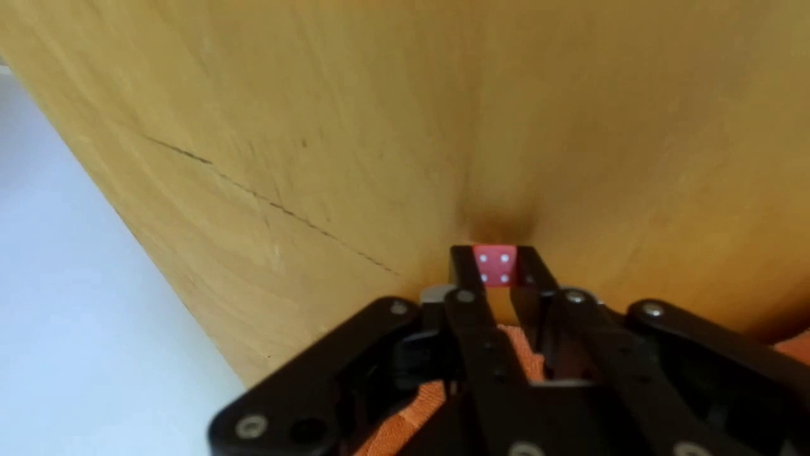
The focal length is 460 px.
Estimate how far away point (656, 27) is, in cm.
11.0
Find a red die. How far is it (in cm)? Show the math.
Location: (494, 267)
Edge pixels: (494, 244), (494, 287)
Apparent size = 287 - 244 = 43 px
True size ~ 1.5 cm
Distance = focal length * true size / apparent size = 460 * 1.5 / 43 = 16.0 cm
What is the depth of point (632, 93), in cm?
12.3
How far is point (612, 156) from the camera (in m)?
0.140
